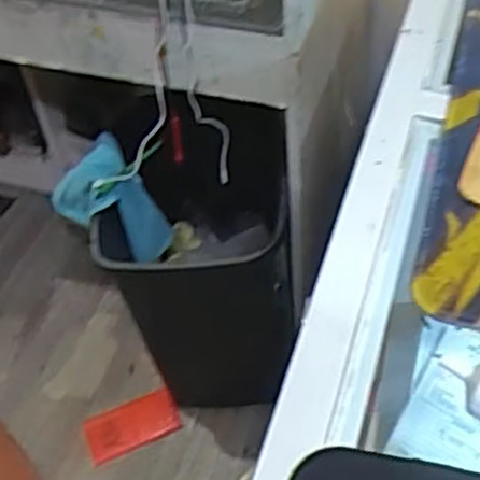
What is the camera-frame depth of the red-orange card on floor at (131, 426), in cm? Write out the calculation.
Opposite edges: (86, 444), (176, 406)
Real size across the view: about 18.5 cm
Size in the image = sqrt((176 - 86)^2 + (444 - 406)^2) = 98 px
Focal length: about 760 px
Depth = focal length * real size / size in the image = 760 * 18.5 / 98 = 143.5 cm
